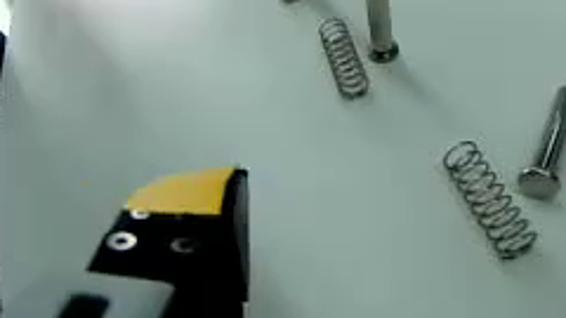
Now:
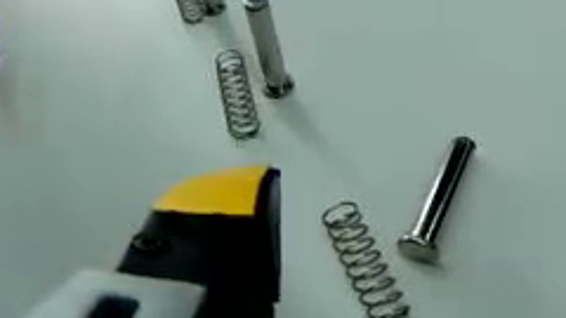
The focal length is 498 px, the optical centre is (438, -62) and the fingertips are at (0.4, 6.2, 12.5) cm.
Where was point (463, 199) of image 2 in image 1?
out of view
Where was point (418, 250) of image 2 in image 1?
[540, 184]
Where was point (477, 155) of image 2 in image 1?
out of view
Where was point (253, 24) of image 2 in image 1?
out of view
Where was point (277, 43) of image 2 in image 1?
[388, 5]
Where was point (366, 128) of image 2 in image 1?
[473, 84]
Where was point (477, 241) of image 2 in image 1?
out of view
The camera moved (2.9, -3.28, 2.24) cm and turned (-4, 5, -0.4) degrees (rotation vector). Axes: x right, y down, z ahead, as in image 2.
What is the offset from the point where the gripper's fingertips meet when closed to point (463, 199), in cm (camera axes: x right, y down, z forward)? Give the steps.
Match in image 1: out of view, so can't triangulate
Depth by eye ≈ 18.6 cm
Right of the camera ≈ 1.0 cm
Down from the camera ≈ 10.8 cm
Offset = (right, down, depth) − fingertips = (1.0, 10.8, 18.6) − (0.4, 6.2, 12.5) = (0.6, 4.6, 6.1) cm
Between the fingers? no
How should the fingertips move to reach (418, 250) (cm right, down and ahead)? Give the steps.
Match in image 1: (540, 184)
Lens distortion: too large to triangulate
Depth by eye ≈ 15.6 cm
Right of the camera ≈ -0.7 cm
Down from the camera ≈ 11.4 cm
Offset = (right, down, depth) − fingertips = (-0.7, 11.4, 15.6) − (0.4, 6.2, 12.5) = (-1.1, 5.2, 3.1) cm
Between the fingers? no
